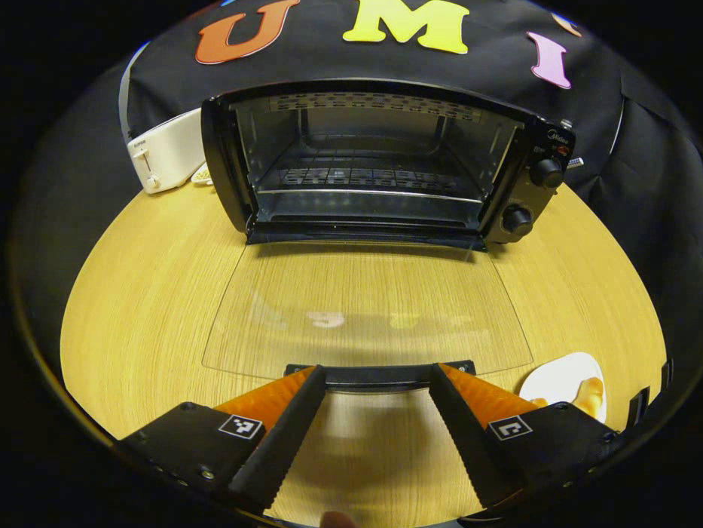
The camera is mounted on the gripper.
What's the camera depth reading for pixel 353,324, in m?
Approximately 0.203 m.
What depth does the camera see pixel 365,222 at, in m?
Approximately 0.238 m.
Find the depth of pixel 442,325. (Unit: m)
Approximately 0.198 m.
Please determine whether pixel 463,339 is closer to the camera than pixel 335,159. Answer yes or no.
Yes.
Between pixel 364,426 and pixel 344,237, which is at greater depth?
Pixel 344,237.
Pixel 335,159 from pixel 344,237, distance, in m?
Approximately 0.166 m.
